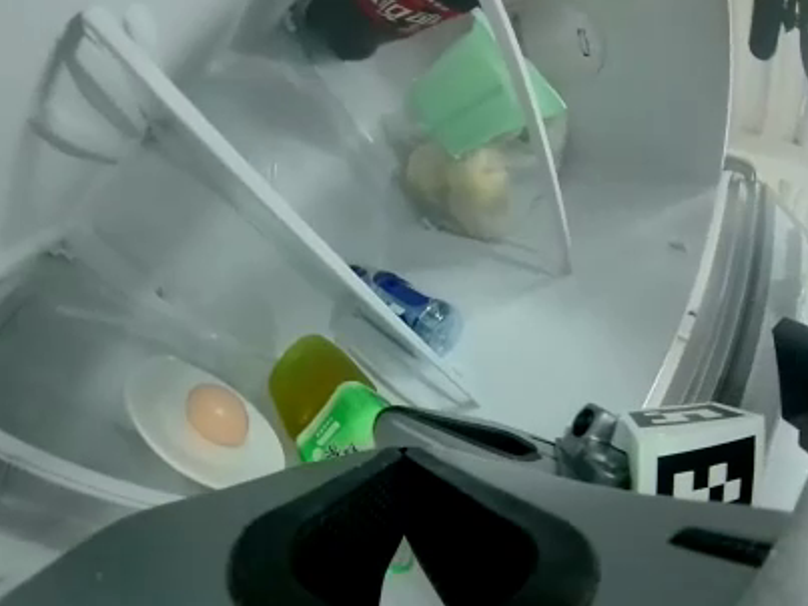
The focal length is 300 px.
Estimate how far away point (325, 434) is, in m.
0.29
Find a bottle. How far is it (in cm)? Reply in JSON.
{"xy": [430, 318], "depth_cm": 35.2}
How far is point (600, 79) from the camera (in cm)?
29.8
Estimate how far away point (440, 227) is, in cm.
51.0
